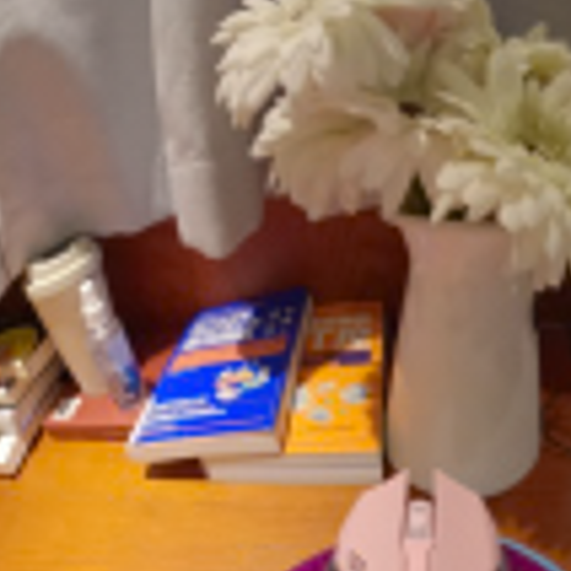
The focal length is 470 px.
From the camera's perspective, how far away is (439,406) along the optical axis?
294 mm

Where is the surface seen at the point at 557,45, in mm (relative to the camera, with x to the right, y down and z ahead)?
(113, -119, 171)

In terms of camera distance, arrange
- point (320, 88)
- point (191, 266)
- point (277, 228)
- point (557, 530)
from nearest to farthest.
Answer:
point (320, 88), point (557, 530), point (277, 228), point (191, 266)

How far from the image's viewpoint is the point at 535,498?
0.290 meters

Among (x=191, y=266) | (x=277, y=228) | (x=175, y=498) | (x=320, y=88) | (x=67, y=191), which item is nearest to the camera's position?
(x=320, y=88)

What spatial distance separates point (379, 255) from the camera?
48.9 cm

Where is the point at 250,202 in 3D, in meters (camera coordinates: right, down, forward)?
(-0.028, -0.063, 0.350)

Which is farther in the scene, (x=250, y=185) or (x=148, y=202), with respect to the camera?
(x=148, y=202)

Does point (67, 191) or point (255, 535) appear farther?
point (67, 191)

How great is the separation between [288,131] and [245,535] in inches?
11.10

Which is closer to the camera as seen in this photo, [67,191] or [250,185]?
[250,185]

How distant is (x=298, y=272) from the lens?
0.515 metres

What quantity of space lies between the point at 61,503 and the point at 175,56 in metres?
0.393

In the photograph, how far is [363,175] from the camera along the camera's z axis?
17.9 centimetres

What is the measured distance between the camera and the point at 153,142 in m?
0.442

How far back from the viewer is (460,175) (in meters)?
0.156

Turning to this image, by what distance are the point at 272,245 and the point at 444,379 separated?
0.271 meters

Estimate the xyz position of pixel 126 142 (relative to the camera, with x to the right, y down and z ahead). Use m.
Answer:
(-0.157, -0.139, 0.417)

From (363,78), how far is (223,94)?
5.9 centimetres

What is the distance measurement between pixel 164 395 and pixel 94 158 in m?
0.231

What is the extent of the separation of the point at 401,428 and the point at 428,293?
113 millimetres

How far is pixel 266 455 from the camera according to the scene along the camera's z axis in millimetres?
349

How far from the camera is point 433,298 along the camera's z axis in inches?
10.70
